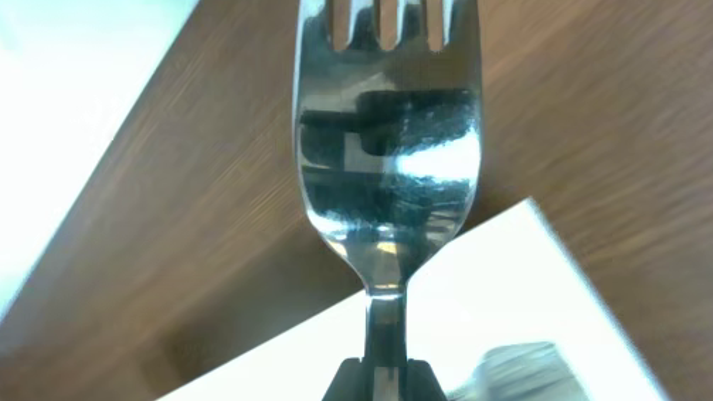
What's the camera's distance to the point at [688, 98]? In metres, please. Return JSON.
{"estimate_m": 0.17}

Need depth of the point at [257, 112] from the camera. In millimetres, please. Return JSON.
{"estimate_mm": 293}

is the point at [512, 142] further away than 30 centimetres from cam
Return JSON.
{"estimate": false}

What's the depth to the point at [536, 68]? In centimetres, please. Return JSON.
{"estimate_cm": 20}

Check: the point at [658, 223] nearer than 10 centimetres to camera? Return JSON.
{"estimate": false}

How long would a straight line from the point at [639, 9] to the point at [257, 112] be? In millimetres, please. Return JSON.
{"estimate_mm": 210}

